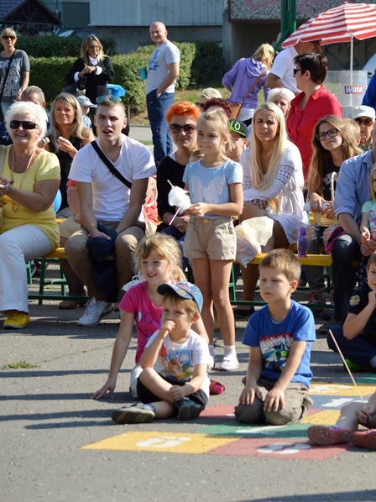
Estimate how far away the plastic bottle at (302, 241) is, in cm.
1580.4
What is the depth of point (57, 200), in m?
18.860
